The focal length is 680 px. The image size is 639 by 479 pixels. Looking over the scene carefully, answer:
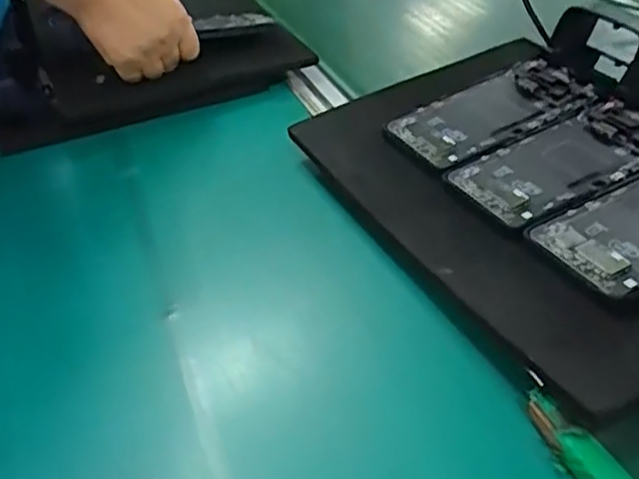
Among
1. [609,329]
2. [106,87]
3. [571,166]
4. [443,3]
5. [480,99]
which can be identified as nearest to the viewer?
[609,329]

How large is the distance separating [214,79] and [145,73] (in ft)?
0.235

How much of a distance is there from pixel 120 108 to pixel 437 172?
0.304 metres

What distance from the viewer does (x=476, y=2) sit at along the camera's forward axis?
199.8 cm

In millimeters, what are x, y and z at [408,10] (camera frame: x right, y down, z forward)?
(241, -621, 1833)

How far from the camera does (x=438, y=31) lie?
1.954 metres

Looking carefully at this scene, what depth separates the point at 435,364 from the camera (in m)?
0.725

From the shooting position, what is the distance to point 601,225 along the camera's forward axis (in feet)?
1.313

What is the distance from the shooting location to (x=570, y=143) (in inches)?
18.50

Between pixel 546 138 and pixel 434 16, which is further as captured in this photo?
pixel 434 16

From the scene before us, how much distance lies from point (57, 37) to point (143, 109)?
3.93 inches

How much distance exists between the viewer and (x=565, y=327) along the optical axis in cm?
36.0

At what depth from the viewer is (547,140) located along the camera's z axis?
1.561ft

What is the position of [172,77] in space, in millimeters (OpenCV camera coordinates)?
(-137, -150, 627)

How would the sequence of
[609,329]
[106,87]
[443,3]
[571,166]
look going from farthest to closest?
[443,3]
[106,87]
[571,166]
[609,329]

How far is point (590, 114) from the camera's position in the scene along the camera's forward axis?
489 mm

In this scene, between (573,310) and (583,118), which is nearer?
(573,310)

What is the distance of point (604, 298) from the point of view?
1.183ft

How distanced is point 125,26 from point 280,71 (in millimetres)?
148

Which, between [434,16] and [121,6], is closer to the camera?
[121,6]

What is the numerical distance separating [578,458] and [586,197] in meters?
0.171

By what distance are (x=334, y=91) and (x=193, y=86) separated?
154mm

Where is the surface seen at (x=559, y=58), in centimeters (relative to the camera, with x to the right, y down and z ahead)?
(19.4, -14.6, 54.4)
